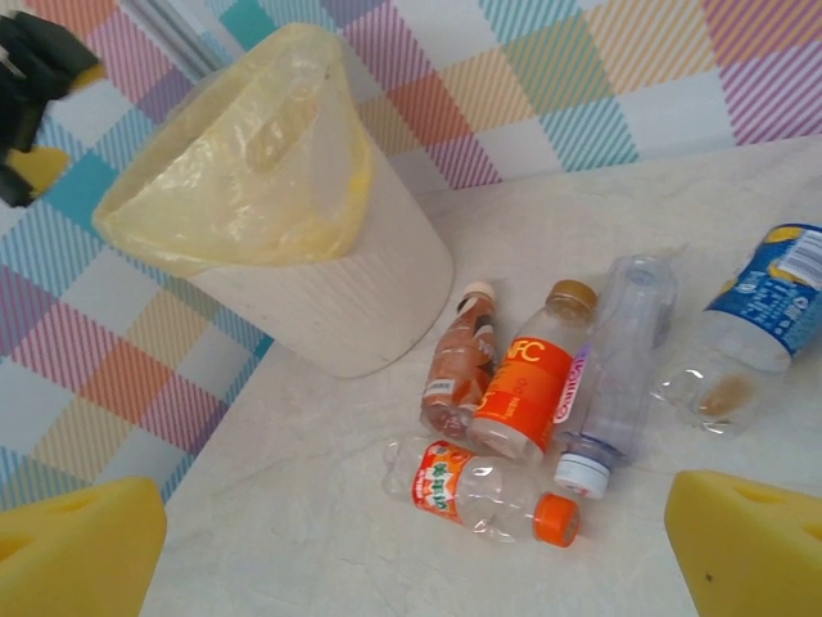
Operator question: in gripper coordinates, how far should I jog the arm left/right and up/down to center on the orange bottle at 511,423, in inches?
Right: 2.8 inches; down: 6.0 inches

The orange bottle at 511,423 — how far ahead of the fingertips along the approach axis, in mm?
213 millimetres

